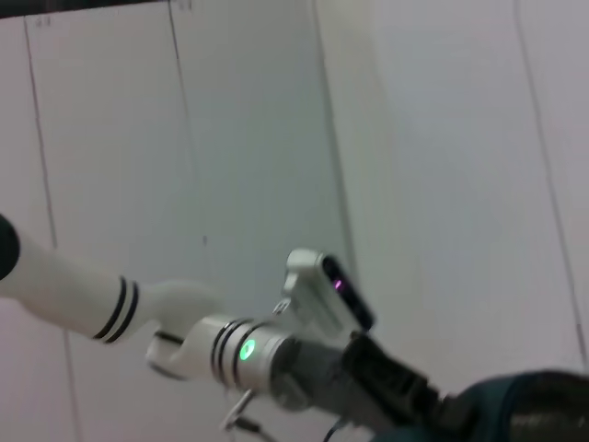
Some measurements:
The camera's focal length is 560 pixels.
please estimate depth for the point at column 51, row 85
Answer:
1.34 metres
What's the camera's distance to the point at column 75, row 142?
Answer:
1.33 metres
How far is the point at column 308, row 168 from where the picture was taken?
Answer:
1.29 metres
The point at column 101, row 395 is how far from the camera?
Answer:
1.37 metres
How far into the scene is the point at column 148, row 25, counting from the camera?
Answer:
1.33 metres
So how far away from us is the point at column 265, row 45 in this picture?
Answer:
1.30 metres
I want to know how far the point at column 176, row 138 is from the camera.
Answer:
1.32 metres
